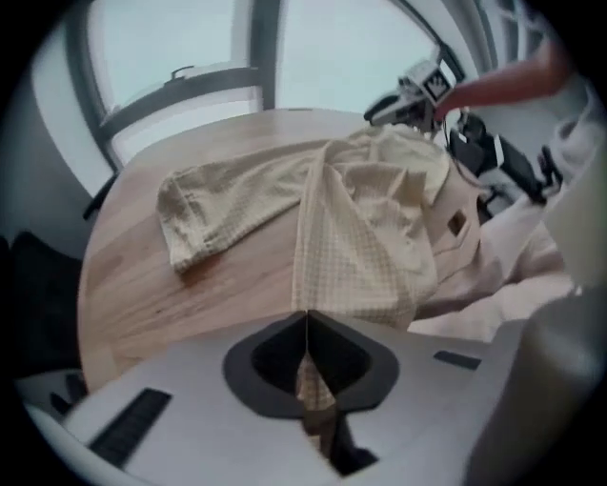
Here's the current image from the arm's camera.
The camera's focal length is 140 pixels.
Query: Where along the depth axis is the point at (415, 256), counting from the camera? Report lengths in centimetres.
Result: 14.8 cm
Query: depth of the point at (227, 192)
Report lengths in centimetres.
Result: 18.8 cm
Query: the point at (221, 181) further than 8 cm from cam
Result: Yes
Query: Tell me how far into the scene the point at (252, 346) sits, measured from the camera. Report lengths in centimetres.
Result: 5.8 cm
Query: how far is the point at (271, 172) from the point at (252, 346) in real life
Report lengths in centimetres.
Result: 23.1 cm
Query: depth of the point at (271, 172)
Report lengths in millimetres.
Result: 217 mm
